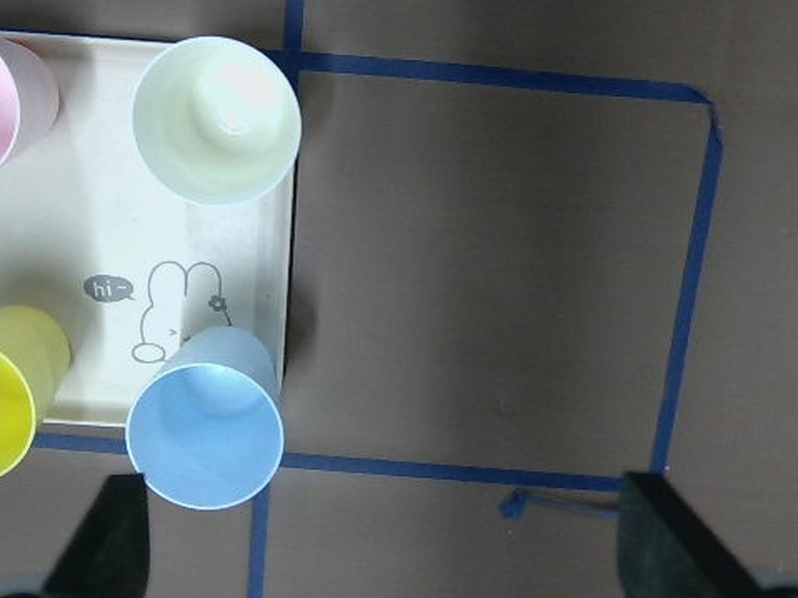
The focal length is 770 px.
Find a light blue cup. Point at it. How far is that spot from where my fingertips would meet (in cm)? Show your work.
Where the fingertips would meet: at (390, 488), depth ≈ 16.0 cm
Light blue cup: at (205, 440), depth ≈ 43.1 cm
Forward = object depth − fingertip depth = 43.1 − 16.0 = 27.1 cm
Right of the fingertips ≈ -8.2 cm
Down from the fingertips ≈ 7.0 cm
Total distance = √(forward² + right² + down²) = √(27.1² + (-8.2)² + 7.0²) = 29.2 cm
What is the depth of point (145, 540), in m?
0.143
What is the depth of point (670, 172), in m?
0.435
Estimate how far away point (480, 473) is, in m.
0.472
